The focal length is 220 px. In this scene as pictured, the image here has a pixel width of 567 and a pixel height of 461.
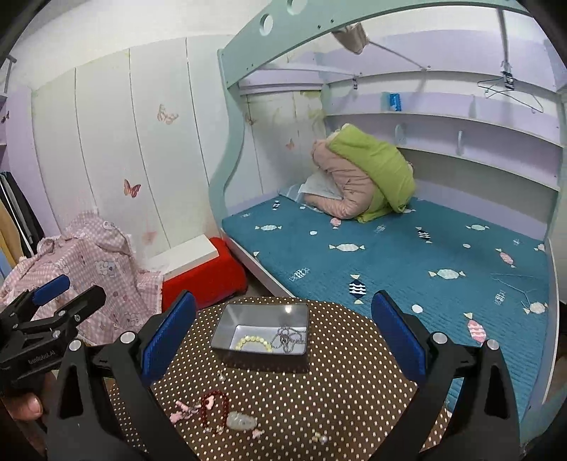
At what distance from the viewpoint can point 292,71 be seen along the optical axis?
139.1cm

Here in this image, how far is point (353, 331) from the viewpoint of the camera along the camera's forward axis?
1.105 feet

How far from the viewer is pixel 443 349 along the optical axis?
0.054 meters

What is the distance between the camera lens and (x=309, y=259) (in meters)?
1.009

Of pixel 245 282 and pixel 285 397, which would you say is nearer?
pixel 285 397

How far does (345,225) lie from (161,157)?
1215 millimetres

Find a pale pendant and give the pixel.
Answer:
(243, 422)

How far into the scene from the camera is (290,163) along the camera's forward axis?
172.7 centimetres

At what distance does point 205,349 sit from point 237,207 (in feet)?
4.350

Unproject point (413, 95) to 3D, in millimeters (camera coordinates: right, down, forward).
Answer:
(870, -910, 1061)

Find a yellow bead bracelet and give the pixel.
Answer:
(253,343)

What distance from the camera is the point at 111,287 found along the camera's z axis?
807 millimetres

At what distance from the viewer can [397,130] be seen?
1.203 m

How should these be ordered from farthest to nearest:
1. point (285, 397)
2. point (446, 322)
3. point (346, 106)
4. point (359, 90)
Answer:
point (346, 106)
point (359, 90)
point (446, 322)
point (285, 397)

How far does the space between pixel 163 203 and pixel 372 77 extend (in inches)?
69.37

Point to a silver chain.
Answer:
[289, 337]

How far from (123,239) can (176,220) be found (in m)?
0.458

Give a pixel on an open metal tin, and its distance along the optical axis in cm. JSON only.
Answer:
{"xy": [260, 310], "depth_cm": 35.1}

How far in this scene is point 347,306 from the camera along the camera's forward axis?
2.362 ft

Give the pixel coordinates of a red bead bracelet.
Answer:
[214, 411]

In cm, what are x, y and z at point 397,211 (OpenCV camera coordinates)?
(69.7, -11.8, 120.8)

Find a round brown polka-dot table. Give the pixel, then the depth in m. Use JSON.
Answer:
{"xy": [354, 372], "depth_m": 0.266}

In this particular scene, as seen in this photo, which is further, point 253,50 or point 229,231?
point 229,231
